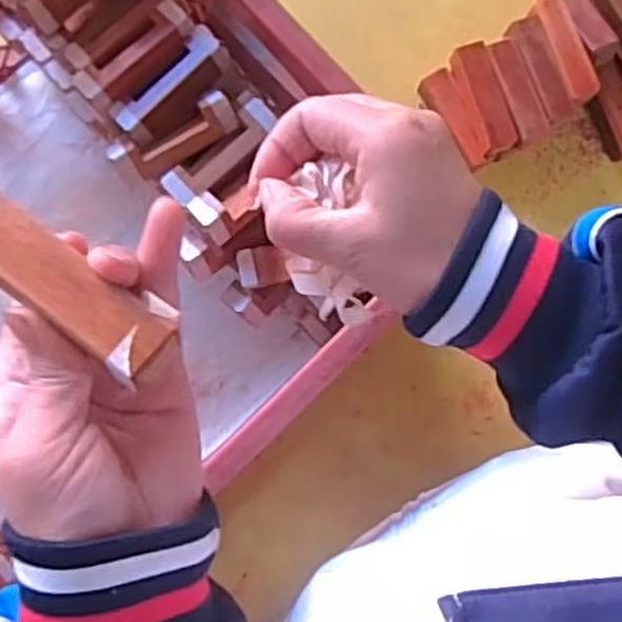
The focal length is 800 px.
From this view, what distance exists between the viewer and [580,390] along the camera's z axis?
28.1cm

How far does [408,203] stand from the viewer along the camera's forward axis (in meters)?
0.285

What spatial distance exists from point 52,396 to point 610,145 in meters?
0.488

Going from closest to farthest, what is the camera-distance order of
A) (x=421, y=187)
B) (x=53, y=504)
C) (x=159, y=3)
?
(x=53, y=504), (x=421, y=187), (x=159, y=3)

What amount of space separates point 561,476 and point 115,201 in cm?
36.4

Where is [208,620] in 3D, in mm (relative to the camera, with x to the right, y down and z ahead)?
(-37, 114, 294)

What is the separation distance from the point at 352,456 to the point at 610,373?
334mm

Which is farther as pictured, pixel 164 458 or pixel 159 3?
pixel 159 3

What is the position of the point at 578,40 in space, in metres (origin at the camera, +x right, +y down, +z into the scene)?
(0.193, -0.194, 0.568)

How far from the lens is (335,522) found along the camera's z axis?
23.18 inches

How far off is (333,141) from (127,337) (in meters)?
0.106

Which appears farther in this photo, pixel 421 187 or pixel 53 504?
pixel 421 187

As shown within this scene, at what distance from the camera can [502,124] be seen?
56.5 centimetres

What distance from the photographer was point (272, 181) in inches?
12.30

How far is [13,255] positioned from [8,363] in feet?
0.153

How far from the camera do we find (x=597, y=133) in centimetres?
61.1

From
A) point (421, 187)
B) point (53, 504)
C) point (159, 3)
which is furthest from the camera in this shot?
point (159, 3)

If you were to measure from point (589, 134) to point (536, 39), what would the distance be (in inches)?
3.52

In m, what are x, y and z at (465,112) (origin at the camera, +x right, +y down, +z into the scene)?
(0.112, -0.142, 0.572)

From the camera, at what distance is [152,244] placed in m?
0.276

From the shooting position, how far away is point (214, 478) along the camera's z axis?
405mm

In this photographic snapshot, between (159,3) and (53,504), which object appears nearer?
(53,504)

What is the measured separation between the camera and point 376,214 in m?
0.290
